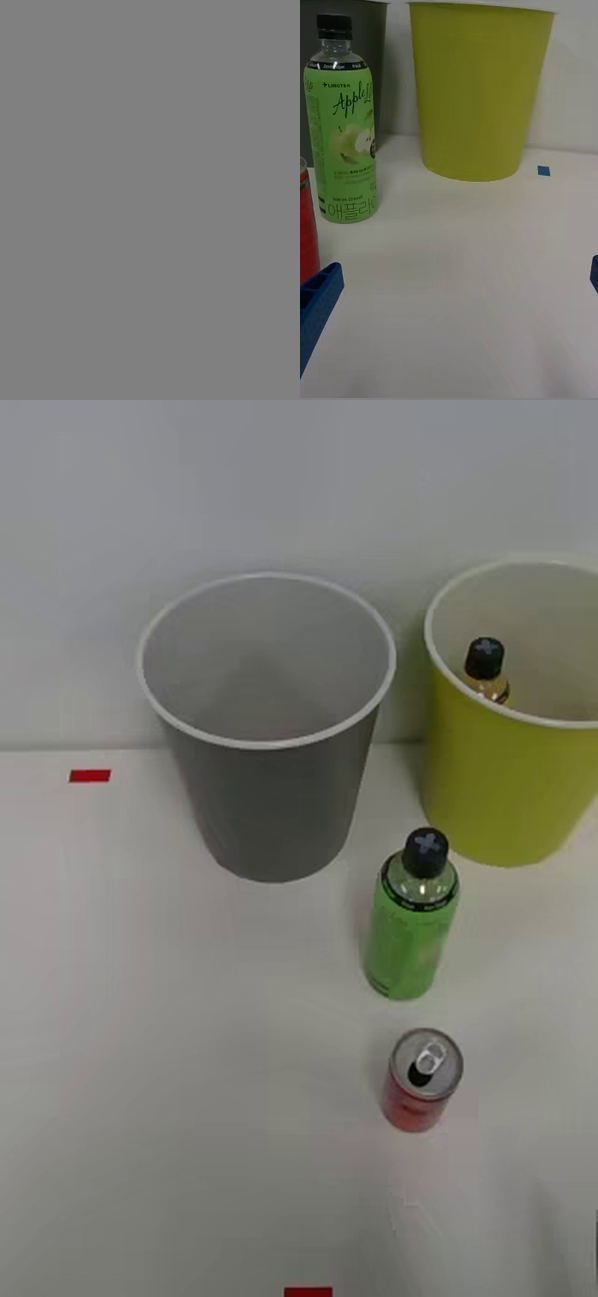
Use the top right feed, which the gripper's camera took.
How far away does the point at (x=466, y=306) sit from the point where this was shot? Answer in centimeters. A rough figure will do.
It's roughly 28 cm from the lens.
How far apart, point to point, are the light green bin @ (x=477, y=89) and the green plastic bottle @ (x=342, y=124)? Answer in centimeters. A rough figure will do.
It comes to 18 cm.
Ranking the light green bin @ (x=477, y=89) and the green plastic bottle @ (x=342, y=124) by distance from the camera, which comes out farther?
The light green bin, by depth.
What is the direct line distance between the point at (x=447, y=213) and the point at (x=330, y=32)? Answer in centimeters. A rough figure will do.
It's about 22 cm.
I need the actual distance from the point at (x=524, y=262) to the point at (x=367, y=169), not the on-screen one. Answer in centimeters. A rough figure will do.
~18 cm
